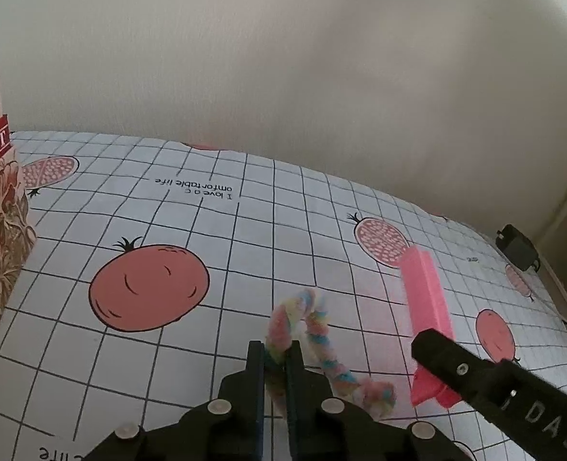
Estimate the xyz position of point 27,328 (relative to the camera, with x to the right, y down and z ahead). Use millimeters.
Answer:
(-132, 45, 103)

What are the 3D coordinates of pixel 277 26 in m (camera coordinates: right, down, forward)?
(-0.004, -0.235, 0.278)

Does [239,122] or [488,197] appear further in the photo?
[488,197]

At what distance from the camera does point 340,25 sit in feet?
0.911

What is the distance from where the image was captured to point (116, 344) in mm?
118

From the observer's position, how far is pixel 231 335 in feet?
0.472

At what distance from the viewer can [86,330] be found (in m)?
0.117

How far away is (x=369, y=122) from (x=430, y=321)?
28.1cm

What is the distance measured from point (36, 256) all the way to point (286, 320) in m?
0.161

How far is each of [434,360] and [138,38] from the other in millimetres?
408

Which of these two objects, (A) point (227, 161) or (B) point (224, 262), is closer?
(B) point (224, 262)

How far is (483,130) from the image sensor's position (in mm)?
348

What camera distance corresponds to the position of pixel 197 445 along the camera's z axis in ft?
0.177

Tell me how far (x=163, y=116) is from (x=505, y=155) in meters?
0.507

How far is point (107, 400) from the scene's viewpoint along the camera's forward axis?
0.096 metres

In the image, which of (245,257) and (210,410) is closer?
(210,410)

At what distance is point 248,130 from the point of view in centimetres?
35.4

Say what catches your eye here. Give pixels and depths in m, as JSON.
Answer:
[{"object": "grid tablecloth", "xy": [156, 376], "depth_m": 0.114}]
